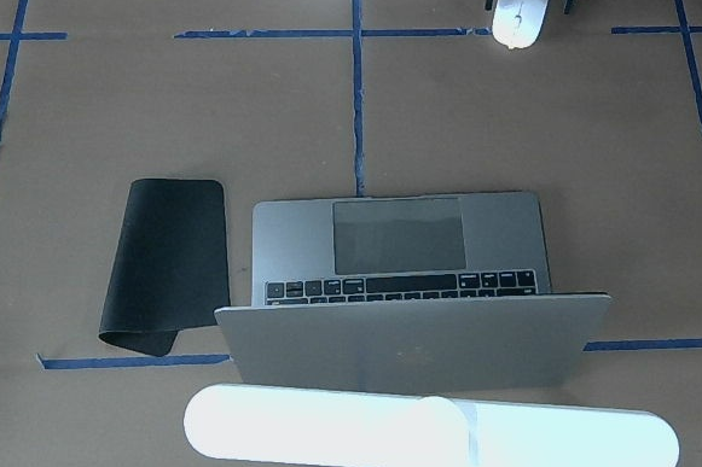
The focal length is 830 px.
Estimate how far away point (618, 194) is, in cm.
92.3
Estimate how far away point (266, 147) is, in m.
0.926
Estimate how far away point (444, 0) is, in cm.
102.1
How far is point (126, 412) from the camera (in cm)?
80.6
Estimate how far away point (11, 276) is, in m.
0.851
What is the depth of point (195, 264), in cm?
86.5
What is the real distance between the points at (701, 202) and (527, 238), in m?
0.205
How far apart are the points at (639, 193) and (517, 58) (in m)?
0.224
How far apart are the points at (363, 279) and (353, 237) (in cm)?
5.2
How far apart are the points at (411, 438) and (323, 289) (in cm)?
40.5
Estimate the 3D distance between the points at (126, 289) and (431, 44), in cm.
45.4
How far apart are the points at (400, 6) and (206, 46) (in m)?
0.237
